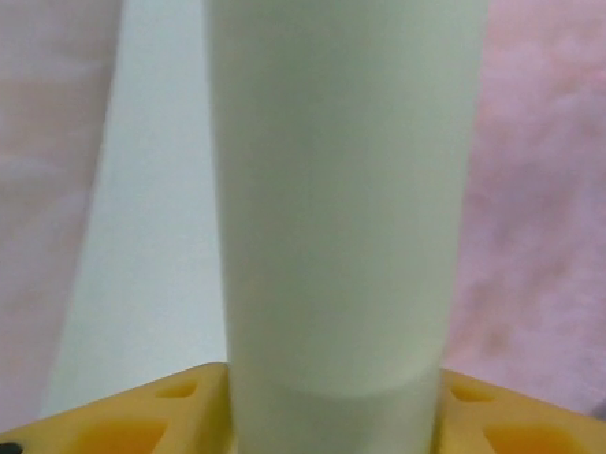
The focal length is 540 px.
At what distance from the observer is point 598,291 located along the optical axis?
1.259 feet

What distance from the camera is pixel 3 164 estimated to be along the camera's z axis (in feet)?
0.381

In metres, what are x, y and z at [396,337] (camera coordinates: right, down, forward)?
(0.012, 0.014, 0.068)

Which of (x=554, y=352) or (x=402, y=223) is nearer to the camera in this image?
(x=402, y=223)

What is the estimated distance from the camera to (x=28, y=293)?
128 millimetres

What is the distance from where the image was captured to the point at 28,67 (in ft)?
0.371

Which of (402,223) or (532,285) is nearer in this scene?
(402,223)

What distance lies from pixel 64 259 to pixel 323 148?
95 mm

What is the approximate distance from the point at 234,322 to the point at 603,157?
0.323m

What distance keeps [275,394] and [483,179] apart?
0.637 feet

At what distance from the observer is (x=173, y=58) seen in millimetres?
133

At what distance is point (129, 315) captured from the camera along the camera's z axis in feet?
0.480

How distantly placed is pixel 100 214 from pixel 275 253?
83 millimetres

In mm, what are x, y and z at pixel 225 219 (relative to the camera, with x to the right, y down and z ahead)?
(-10, -1, 69)

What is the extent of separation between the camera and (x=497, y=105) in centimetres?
23.1

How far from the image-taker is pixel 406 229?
63 millimetres

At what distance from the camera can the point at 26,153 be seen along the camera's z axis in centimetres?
11.8

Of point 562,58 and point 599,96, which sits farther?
point 599,96

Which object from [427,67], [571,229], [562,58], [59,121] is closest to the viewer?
[427,67]

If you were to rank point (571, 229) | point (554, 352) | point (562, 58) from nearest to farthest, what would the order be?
point (562, 58)
point (571, 229)
point (554, 352)

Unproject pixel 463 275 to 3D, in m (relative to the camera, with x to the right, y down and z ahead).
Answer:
(0.075, 0.023, 0.253)

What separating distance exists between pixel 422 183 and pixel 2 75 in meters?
0.094

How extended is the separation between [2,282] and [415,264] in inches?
3.95
